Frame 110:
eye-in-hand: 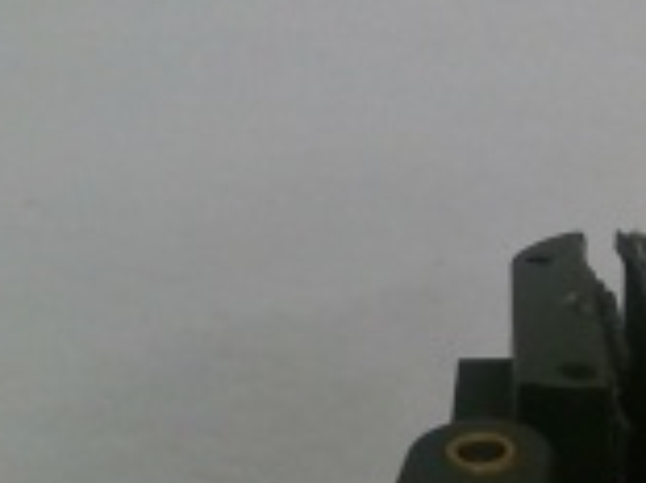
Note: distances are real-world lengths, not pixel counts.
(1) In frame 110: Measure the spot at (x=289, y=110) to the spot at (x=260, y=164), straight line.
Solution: 0.6 in
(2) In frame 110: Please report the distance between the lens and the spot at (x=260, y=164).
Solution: 7.3 in
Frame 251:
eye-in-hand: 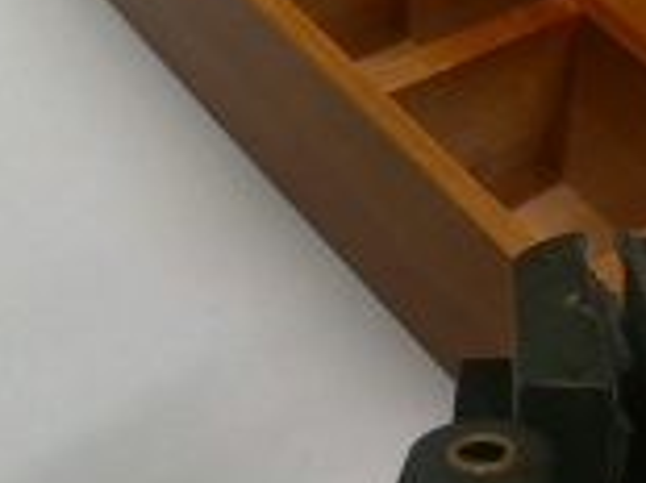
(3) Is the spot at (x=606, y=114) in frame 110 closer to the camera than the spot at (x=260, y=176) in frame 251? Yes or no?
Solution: yes
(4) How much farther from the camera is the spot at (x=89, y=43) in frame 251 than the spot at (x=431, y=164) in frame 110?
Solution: 3.0 in
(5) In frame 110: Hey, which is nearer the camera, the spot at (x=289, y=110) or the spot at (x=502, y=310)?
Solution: the spot at (x=502, y=310)
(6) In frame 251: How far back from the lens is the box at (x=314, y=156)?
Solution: 8.1 in
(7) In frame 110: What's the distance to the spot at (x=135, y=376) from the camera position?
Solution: 6.2 in
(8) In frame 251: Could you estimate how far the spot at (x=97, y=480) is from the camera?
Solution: 7.3 in
